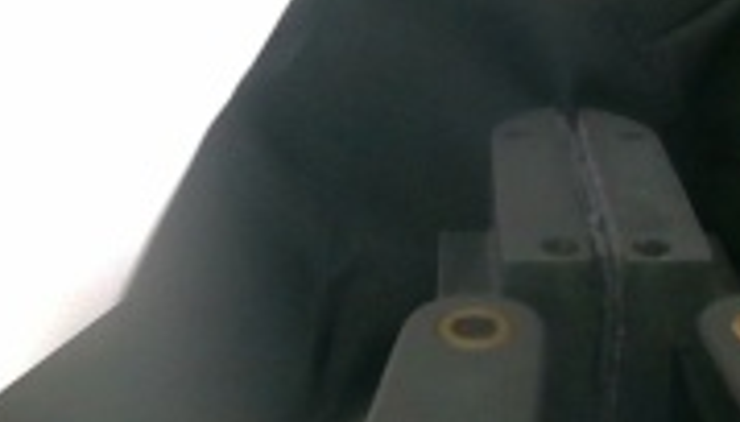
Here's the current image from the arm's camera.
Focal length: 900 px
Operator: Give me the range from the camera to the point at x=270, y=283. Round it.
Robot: 15 centimetres
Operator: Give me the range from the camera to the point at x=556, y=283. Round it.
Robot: 8 centimetres
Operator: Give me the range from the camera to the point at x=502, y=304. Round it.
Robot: 7 centimetres
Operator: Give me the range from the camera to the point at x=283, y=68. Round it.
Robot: 17 centimetres
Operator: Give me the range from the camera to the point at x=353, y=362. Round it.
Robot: 14 centimetres
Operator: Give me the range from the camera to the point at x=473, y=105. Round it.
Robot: 16 centimetres
